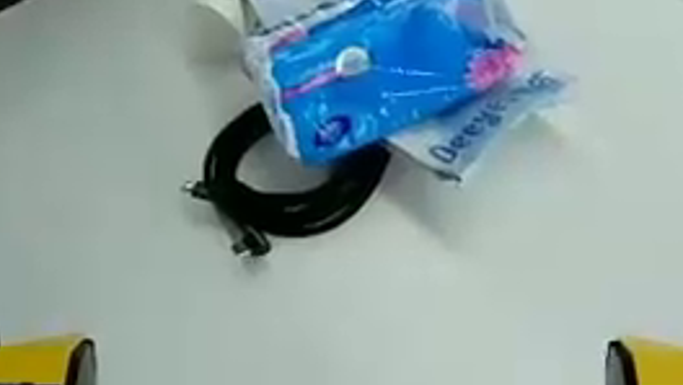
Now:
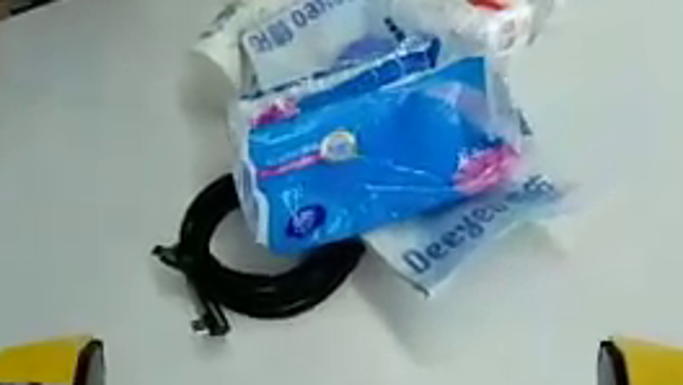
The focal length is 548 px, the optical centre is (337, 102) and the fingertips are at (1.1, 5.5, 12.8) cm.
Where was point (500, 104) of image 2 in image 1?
[496, 12]
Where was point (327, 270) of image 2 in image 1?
[357, 179]
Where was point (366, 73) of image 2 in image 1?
[365, 1]
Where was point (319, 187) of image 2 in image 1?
[340, 99]
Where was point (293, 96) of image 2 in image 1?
[300, 27]
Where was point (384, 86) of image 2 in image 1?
[387, 5]
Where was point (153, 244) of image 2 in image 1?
[181, 182]
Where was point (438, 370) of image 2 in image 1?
[468, 254]
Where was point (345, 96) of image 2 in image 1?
[352, 17]
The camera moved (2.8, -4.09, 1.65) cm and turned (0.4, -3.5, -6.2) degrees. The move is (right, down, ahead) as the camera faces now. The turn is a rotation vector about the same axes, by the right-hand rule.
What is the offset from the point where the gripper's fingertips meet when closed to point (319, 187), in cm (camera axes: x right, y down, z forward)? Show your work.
Match in image 1: (340, 99)
Lens distortion: small
Without the rotation = (340, 99) rotated by (-0.4, 3.5, 6.2) degrees = (374, 105)
Parallax in y = 105 - 187 = -82 px
Pixels from centre = 105 - 102 = 3 px
Depth = (focal length * move down - pixels from centre * move ahead) / parallax = (548 * (-4.09) - 3 * 1.65) / (-82) = (-2241.32 - 4.95) / (-82) = -2246.27 / (-82) = 27.4 cm
Right of the camera = (x - centre x) * depth / focal length = (319 - 337) * 27.4 / 548 = -0.9 cm
Down from the camera = (y - centre y) * depth / focal length = (187 - 102) * 27.4 / 548 = 4.2 cm
Offset = (right, down, depth) - fingertips = (-0.9, 4.2, 27.4) - (1.1, 5.5, 12.8) = (-2.0, -1.3, 14.6) cm
Between the fingers? no
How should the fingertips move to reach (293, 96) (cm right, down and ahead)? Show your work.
Match in image 1: (300, 27)
Lens distortion: small
Without the rotation = (300, 27) rotated by (-0.4, 3.5, 6.2) degrees = (342, 29)
Parallax in y = 29 - 96 = -67 px
Pixels from centre = 29 - 102 = -73 px
Depth = (focal length * move down - pixels from centre * move ahead) / parallax = (548 * (-4.09) - (-73) * 1.65) / (-67) = (-2241.32 - (-120.45)) / (-67) = -2120.87 / (-67) = 31.7 cm
Right of the camera = (x - centre x) * depth / focal length = (293 - 337) * 31.7 / 548 = -2.5 cm
Down from the camera = (y - centre y) * depth / focal length = (96 - 102) * 31.7 / 548 = -0.3 cm
Offset = (right, down, depth) - fingertips = (-2.5, -0.3, 31.7) - (1.1, 5.5, 12.8) = (-3.6, -5.8, 18.9) cm
Between the fingers? no
